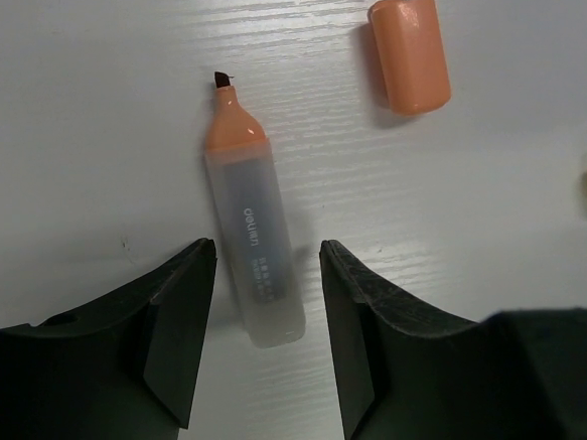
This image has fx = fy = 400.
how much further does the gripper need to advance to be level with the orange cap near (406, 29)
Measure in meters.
Roughly 0.052 meters
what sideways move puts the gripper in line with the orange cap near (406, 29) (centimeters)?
5.0 centimeters to the right
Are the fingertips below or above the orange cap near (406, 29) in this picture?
Below
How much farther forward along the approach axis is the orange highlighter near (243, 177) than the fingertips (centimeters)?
Roughly 1.8 centimeters
